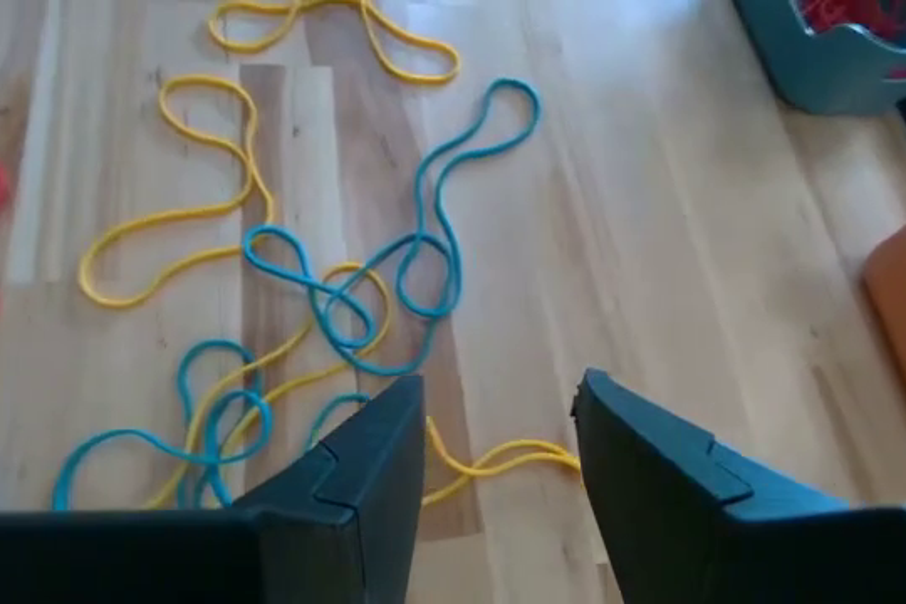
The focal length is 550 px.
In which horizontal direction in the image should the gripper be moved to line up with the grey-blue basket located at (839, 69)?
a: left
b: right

b

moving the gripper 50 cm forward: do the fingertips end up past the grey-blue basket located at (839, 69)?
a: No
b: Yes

b

